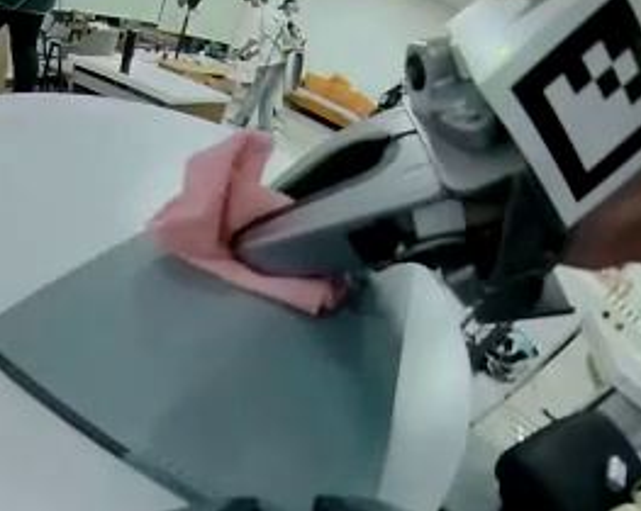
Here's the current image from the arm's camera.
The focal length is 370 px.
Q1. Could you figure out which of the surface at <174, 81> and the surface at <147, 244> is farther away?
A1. surface at <174, 81>

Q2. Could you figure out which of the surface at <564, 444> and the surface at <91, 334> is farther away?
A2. surface at <564, 444>

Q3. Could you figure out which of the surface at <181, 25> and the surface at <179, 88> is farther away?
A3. surface at <181, 25>

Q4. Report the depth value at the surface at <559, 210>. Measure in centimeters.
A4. 12.6

